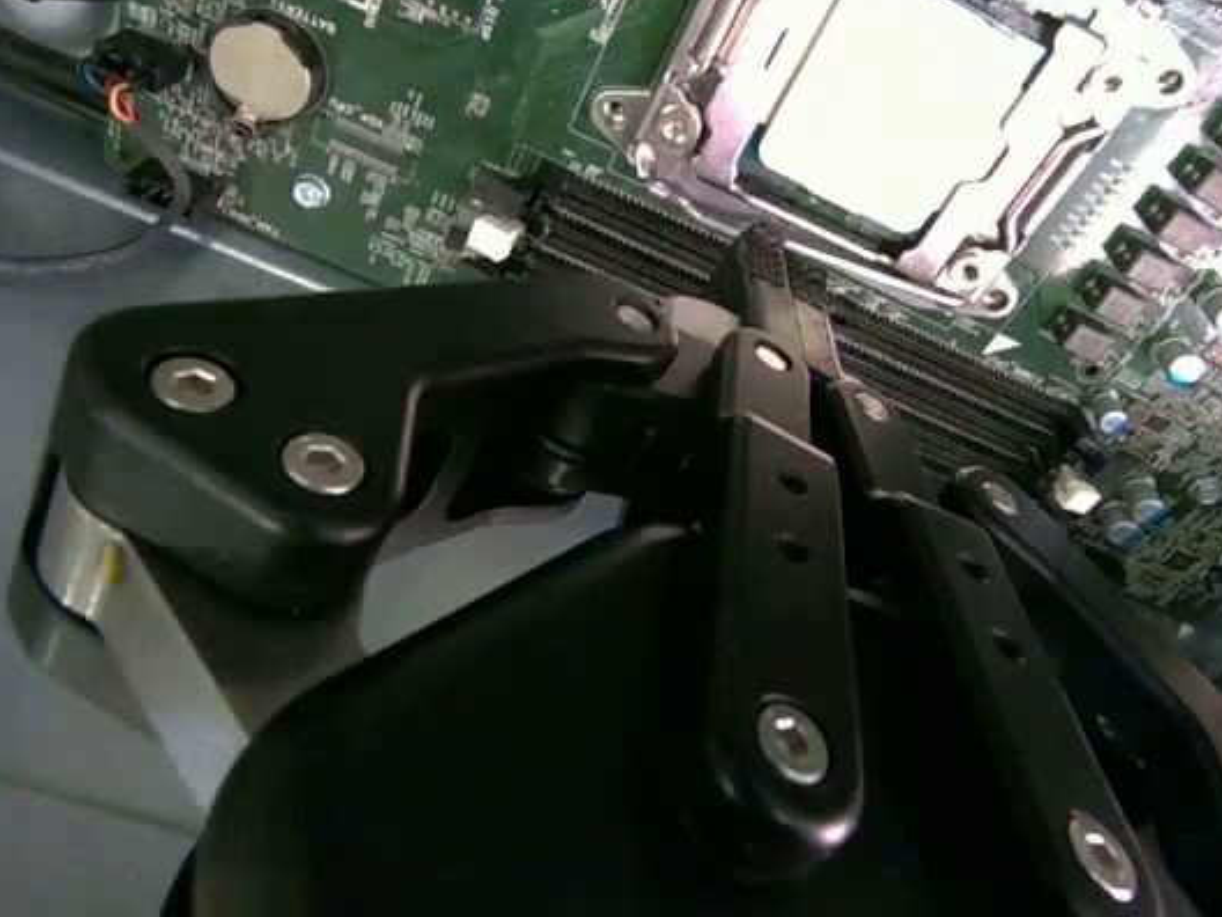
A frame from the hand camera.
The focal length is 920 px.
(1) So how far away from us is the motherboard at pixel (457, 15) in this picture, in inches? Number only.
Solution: 7.0
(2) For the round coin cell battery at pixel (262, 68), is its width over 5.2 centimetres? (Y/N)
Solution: N.
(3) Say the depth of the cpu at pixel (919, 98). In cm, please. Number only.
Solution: 17.4
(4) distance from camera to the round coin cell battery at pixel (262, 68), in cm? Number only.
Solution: 17.9
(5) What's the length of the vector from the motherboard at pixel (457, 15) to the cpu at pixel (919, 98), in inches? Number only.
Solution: 3.6
